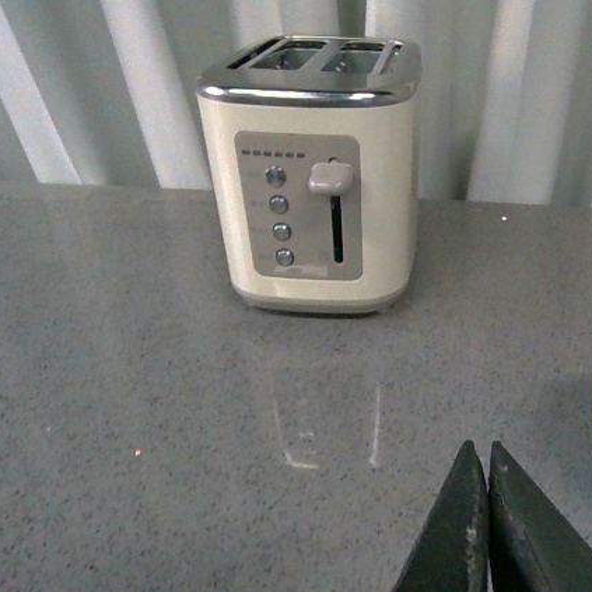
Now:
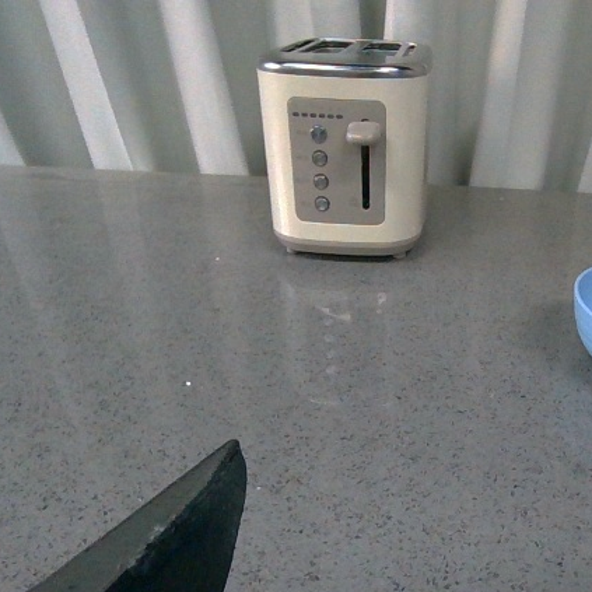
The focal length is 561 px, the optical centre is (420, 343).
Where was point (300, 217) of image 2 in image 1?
[259, 272]
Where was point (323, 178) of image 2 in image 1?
[285, 228]
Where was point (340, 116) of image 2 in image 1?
[302, 155]
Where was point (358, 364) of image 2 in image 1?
[325, 489]
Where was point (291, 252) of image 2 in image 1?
[253, 307]
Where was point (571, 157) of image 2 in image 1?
[584, 166]
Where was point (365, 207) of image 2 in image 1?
[338, 261]
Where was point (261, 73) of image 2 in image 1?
[202, 100]
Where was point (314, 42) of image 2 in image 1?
[278, 43]
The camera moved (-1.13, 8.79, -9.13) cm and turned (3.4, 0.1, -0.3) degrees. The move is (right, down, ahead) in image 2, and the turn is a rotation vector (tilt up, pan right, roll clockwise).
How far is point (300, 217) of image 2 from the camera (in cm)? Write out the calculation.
Same point in image 1: (259, 272)
Lens distortion: small
Corrected for the turn = (259, 272) rotated by (-3.4, -0.1, 0.3) degrees = (259, 305)
Shift in y = 305 - 217 = 88 px
Pixels from centre = 305 - 343 = -38 px
Depth = (focal length * move down - pixels from centre * move ahead) / shift = (561 * 8.79 - (-38) * (-9.13)) / 88 = (4931.19 - 346.94) / 88 = 4584.25 / 88 = 52.1 cm
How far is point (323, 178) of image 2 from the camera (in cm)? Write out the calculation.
Same point in image 1: (285, 228)
Lens distortion: small
Corrected for the turn = (285, 228) rotated by (-3.4, -0.1, 0.3) degrees = (286, 262)
Shift in y = 262 - 178 = 84 px
Pixels from centre = 262 - 343 = -81 px
Depth = (focal length * move down - pixels from centre * move ahead) / shift = (561 * 8.79 - (-81) * (-9.13)) / 84 = (4931.19 - 739.53) / 84 = 4191.66 / 84 = 49.9 cm
